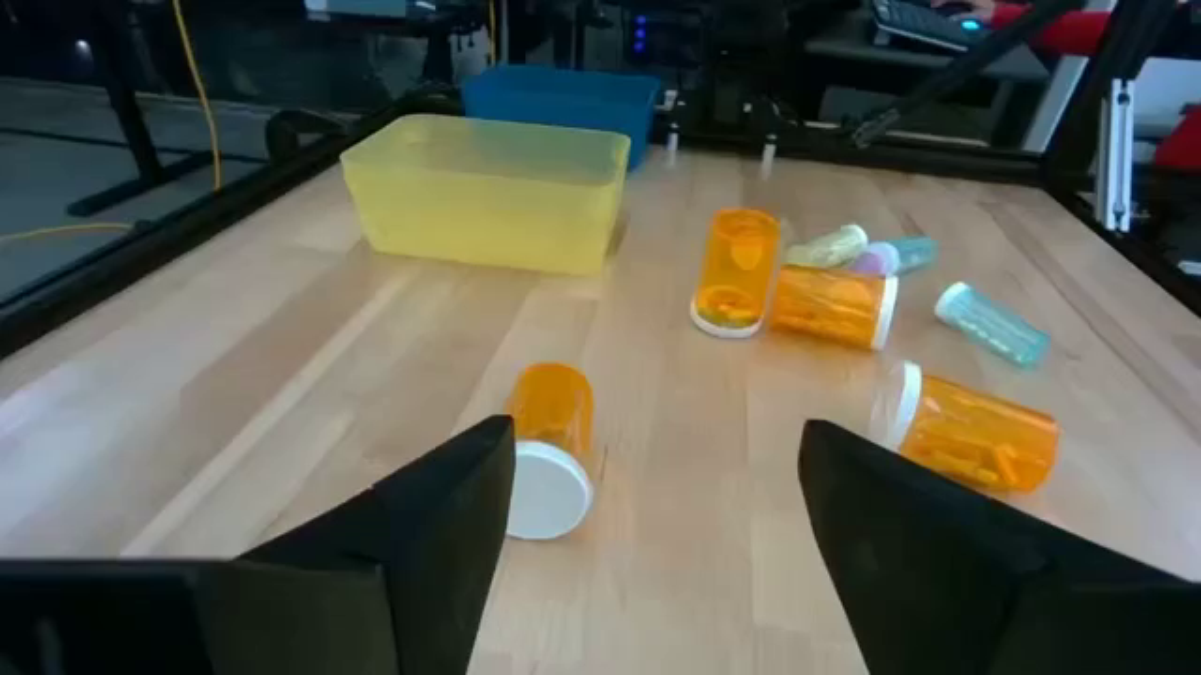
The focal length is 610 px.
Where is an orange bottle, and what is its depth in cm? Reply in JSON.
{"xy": [744, 235], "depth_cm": 36.3}
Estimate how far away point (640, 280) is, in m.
0.448
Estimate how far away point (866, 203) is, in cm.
61.4
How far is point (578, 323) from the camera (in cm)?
39.3
